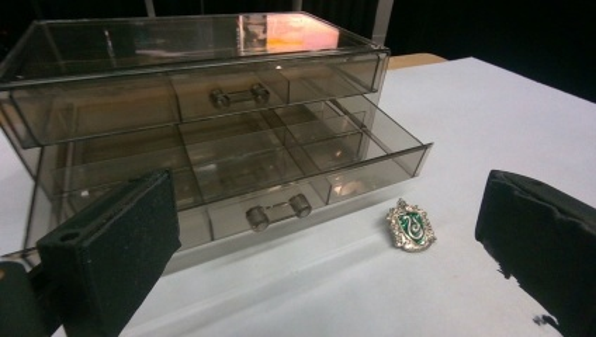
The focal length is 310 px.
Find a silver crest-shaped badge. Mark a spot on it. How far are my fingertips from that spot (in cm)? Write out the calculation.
Where the fingertips would meet: pixel (324, 189), depth ≈ 11.4 cm
Silver crest-shaped badge: pixel (411, 228), depth ≈ 21.6 cm
Ahead = object depth − fingertip depth = 21.6 − 11.4 = 10.2 cm
Right of the fingertips ≈ 7.1 cm
Down from the fingertips ≈ 3.5 cm
Total distance = √(ahead² + right² + down²) = √(10.2² + 7.1² + 3.5²) = 12.9 cm
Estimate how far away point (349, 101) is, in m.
0.24
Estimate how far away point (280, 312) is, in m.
0.17
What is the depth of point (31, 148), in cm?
15.6
